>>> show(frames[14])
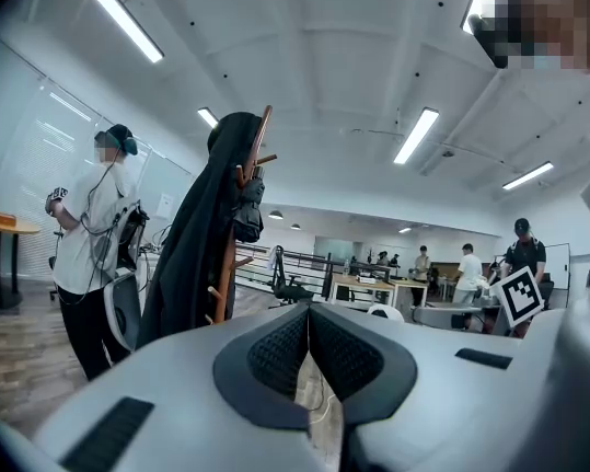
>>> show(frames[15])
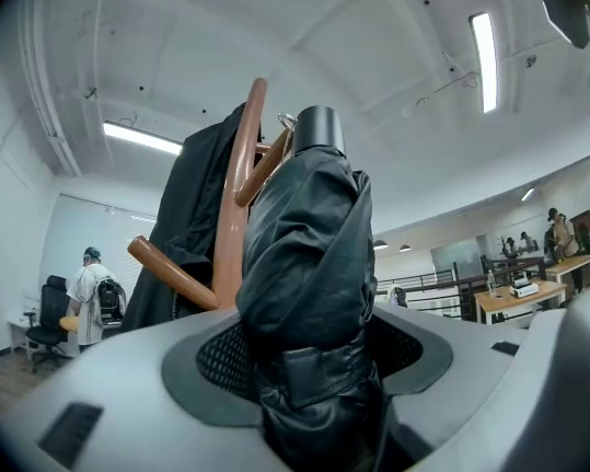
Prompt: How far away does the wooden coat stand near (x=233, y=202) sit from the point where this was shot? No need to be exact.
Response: 0.2 metres

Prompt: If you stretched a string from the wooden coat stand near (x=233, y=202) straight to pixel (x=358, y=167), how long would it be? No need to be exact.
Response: 3.9 metres

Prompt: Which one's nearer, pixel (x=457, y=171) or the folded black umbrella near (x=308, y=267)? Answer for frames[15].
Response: the folded black umbrella near (x=308, y=267)

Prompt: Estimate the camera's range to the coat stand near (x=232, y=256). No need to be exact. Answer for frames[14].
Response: 0.6 metres

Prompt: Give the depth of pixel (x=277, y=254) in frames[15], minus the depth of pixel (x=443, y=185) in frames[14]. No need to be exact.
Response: -3.1 metres

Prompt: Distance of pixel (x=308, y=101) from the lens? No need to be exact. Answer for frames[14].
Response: 2.6 metres

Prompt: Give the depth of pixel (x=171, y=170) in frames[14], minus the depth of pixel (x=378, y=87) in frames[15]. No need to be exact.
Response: 1.2 metres

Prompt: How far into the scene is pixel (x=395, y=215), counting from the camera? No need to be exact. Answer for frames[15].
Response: 3.0 metres

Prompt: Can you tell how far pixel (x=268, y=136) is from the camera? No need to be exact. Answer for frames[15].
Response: 2.7 metres

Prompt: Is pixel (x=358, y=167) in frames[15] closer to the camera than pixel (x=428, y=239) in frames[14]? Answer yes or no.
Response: yes

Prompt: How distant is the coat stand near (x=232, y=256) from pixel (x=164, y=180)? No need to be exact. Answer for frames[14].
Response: 3.5 metres

